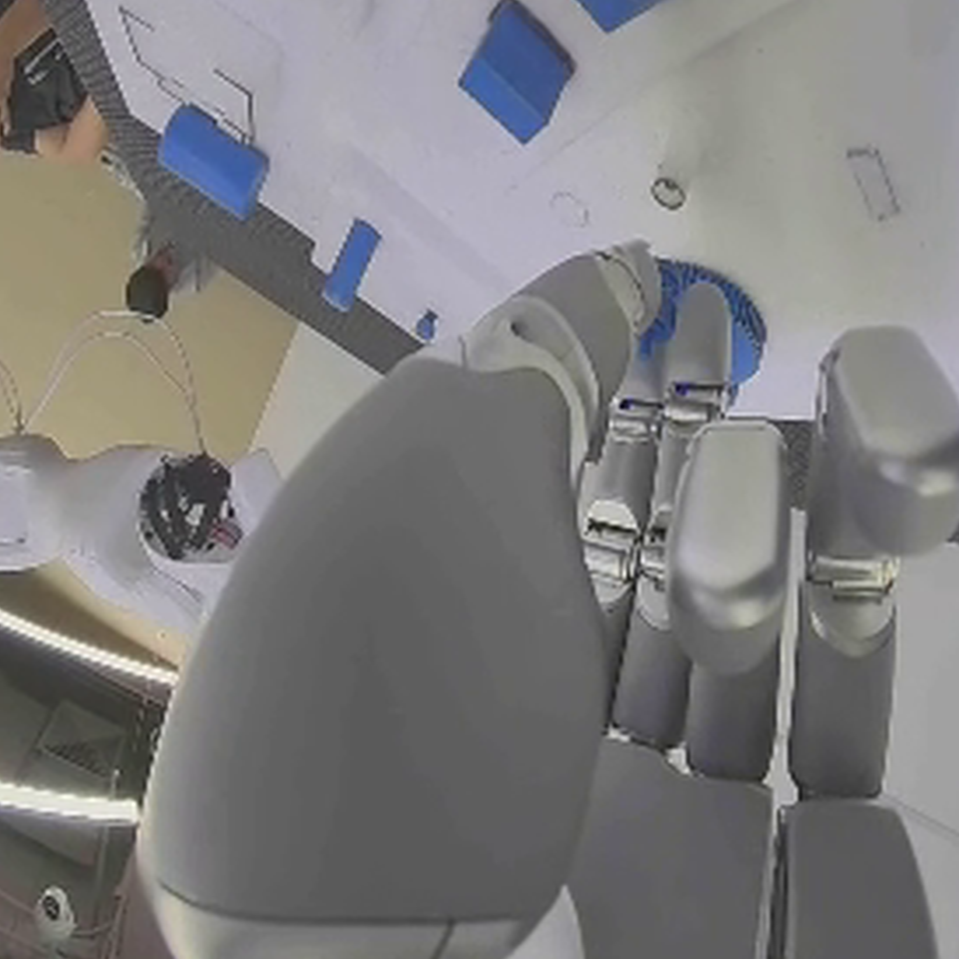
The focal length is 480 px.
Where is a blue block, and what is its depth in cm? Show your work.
Position in the image: (516, 68)
Edge pixels: (485, 40), (554, 104)
Size in pixels = sqrt((554 - 485)^2 + (104 - 40)^2) = 94 px
Real size ≈ 2.0 cm
Distance = focal length * real size / size in pixels = 480 * 2.0 / 94 = 10.2 cm
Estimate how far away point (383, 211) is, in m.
0.21
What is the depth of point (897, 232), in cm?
10.1
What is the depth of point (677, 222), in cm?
14.7
